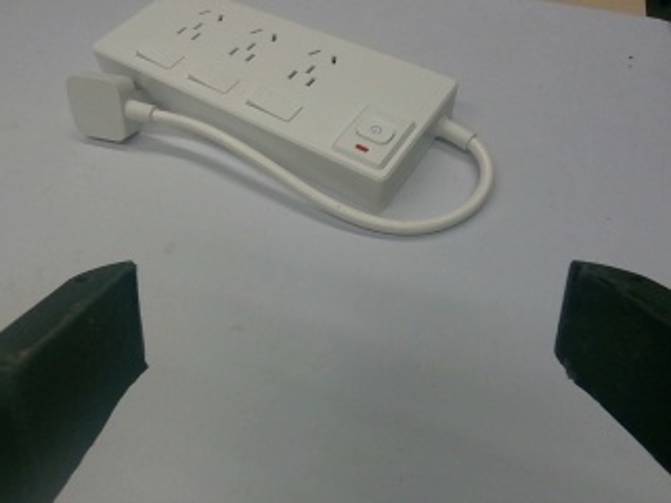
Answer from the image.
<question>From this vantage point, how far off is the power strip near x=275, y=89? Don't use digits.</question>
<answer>twenty-five centimetres</answer>
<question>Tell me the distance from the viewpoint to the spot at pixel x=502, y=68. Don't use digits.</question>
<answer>thirty centimetres</answer>
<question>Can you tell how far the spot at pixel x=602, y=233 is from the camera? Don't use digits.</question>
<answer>twenty-three centimetres</answer>
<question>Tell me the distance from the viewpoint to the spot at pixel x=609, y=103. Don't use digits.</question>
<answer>twenty-eight centimetres</answer>
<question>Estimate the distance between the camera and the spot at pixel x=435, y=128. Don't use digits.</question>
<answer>twenty-five centimetres</answer>
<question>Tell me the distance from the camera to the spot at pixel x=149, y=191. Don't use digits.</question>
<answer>twenty-five centimetres</answer>
